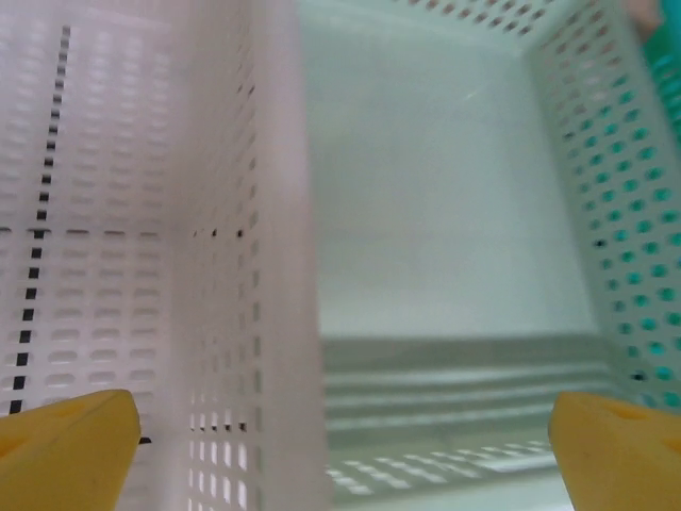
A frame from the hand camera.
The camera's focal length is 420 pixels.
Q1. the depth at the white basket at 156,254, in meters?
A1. 0.210 metres.

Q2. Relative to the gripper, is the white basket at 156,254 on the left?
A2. Yes.

